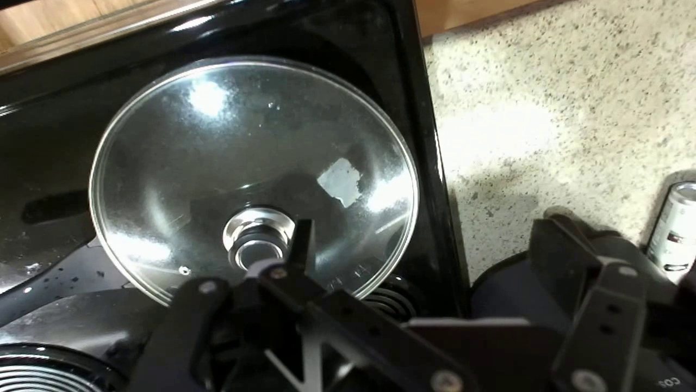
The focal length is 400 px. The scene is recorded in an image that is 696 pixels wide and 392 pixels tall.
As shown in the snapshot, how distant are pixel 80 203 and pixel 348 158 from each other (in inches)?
11.23

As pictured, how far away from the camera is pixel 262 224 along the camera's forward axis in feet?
1.02

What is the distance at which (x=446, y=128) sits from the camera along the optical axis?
0.47 meters

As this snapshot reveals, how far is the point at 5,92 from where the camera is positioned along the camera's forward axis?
1.100ft

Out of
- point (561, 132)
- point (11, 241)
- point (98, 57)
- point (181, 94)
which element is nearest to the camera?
point (181, 94)

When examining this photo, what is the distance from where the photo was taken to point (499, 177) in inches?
20.19

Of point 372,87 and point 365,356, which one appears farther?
point 372,87

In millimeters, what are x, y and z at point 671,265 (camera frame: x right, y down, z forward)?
(472, 101, 588)

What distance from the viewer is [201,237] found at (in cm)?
33.9

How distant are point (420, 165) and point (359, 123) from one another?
0.14 metres

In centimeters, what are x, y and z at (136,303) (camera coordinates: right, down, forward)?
(-25.5, 12.7, 47.6)

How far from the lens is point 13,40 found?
14.61 inches

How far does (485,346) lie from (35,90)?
405 millimetres

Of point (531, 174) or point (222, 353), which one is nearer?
point (222, 353)

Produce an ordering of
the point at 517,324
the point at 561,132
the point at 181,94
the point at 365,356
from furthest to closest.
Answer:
1. the point at 561,132
2. the point at 181,94
3. the point at 517,324
4. the point at 365,356

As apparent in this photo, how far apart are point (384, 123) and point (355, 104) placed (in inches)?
1.13

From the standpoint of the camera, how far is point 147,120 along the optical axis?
0.29 metres

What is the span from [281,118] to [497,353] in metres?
0.23

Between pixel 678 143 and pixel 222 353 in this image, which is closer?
pixel 222 353

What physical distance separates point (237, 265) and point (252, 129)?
10.8 centimetres

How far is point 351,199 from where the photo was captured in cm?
32.7

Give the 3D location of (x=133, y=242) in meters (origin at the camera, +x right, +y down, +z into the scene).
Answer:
(-0.182, 0.038, 0.335)

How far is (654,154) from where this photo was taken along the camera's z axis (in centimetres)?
51.7
